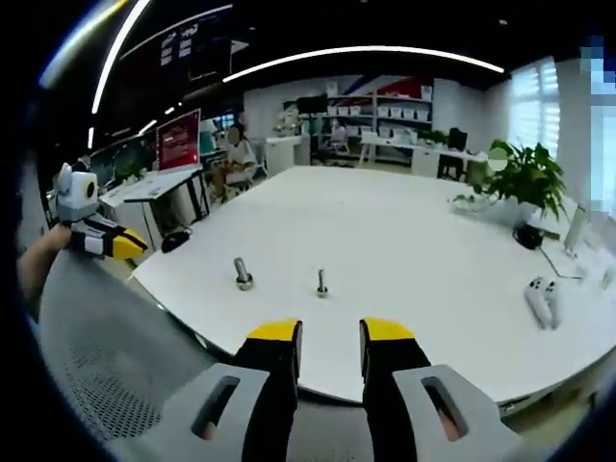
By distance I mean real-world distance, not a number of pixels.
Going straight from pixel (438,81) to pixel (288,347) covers 641.5 cm.
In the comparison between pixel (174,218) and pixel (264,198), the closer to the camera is pixel (264,198).
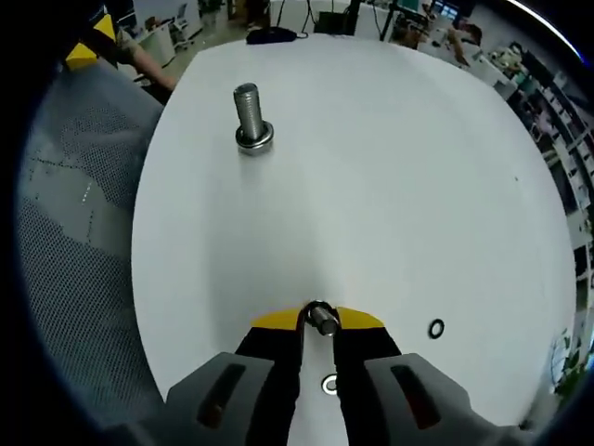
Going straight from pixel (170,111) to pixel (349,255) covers 31.3 cm.
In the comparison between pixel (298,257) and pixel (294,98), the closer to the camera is pixel (298,257).
